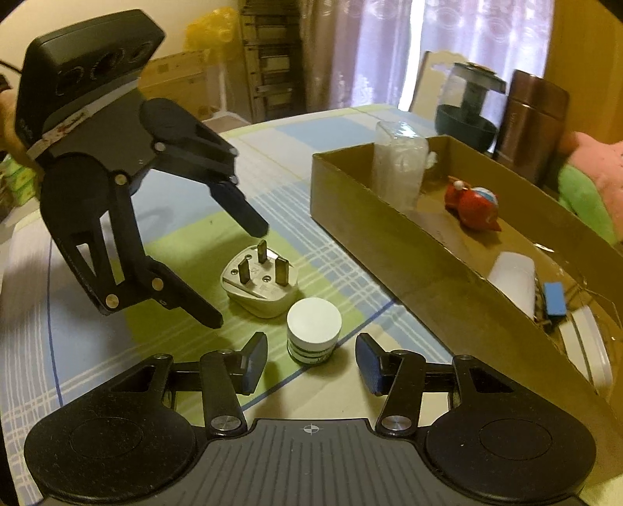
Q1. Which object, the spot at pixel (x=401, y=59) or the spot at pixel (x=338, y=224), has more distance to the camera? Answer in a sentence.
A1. It would be the spot at pixel (x=401, y=59).

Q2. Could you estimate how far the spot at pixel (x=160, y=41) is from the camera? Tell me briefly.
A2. About 11.4 cm.

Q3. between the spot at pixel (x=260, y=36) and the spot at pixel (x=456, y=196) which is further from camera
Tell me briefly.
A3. The spot at pixel (x=260, y=36).

